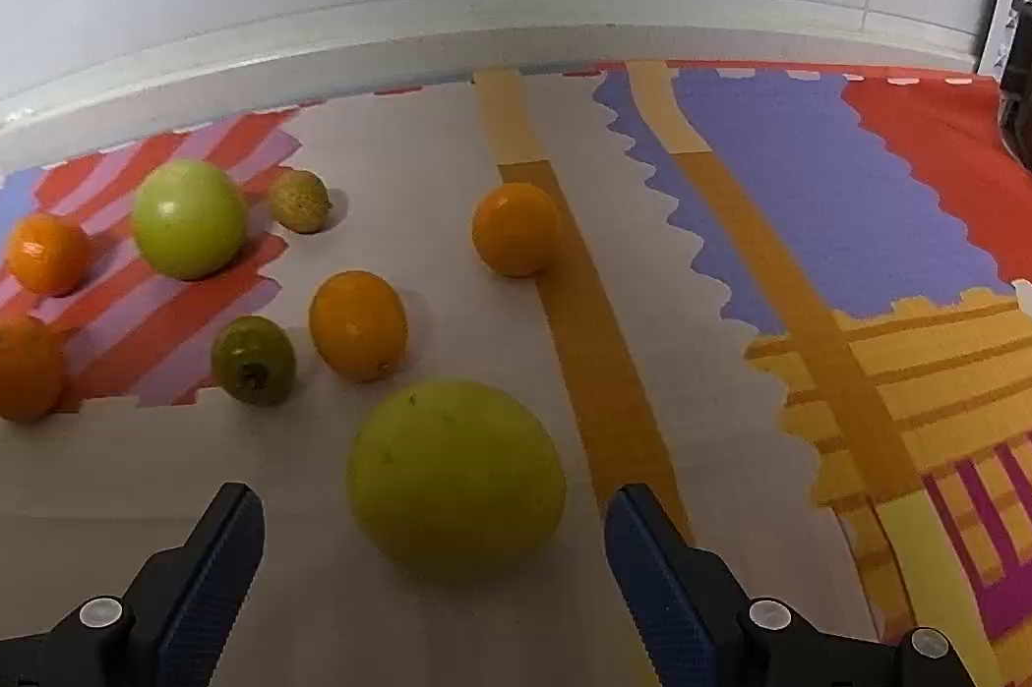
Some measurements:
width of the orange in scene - 31 millimeters.
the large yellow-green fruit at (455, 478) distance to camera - 123 millimeters.
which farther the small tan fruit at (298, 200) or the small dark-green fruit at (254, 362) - The small tan fruit.
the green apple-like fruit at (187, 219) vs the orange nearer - The orange.
